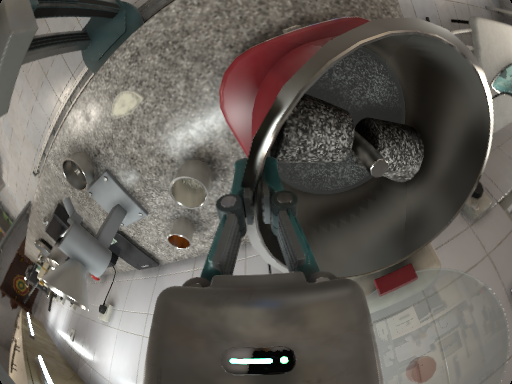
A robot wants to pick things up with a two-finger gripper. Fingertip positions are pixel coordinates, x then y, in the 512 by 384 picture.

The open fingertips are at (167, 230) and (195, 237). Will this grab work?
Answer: Yes

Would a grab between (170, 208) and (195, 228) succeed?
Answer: No

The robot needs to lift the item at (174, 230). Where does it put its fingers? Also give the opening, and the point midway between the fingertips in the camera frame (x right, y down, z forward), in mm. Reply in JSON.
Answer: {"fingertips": [[166, 227], [196, 238]], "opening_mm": 87, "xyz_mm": [-198, 110, 476]}

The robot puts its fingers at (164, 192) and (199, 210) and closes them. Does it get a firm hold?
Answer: No

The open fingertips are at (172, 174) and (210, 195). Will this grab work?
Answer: Yes

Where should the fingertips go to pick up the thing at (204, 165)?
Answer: [[171, 175], [213, 192]]

